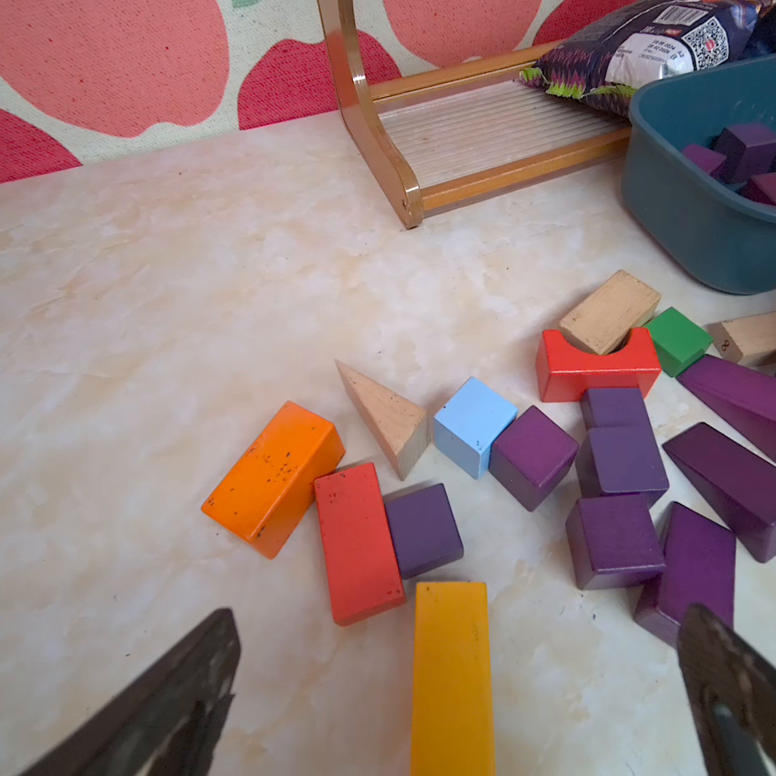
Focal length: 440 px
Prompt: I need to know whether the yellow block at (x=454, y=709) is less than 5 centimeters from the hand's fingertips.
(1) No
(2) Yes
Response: (1)

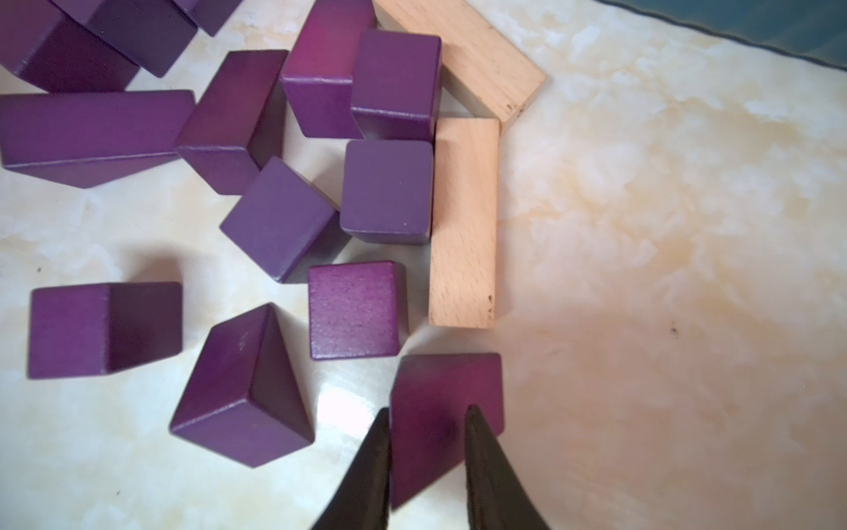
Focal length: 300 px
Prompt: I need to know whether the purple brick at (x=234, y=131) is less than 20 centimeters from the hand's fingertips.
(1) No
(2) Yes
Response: (2)

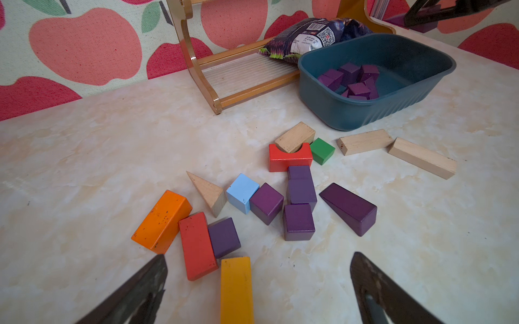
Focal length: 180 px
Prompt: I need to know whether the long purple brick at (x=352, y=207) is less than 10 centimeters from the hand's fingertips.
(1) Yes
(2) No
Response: (2)

